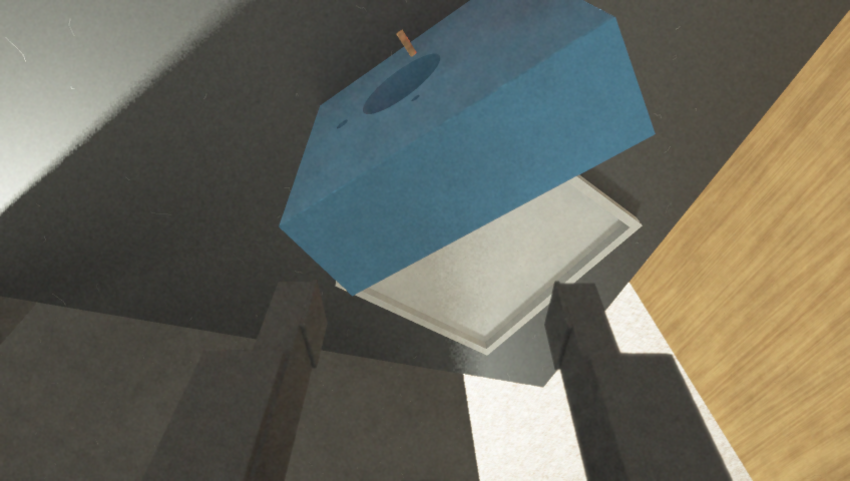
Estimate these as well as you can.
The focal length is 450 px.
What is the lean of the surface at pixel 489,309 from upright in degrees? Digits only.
90

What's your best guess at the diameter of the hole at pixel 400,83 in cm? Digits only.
4.9

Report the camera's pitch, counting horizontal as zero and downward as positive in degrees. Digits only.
53

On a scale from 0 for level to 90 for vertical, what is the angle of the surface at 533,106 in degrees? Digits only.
0

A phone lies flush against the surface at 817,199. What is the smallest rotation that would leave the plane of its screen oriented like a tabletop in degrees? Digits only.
90

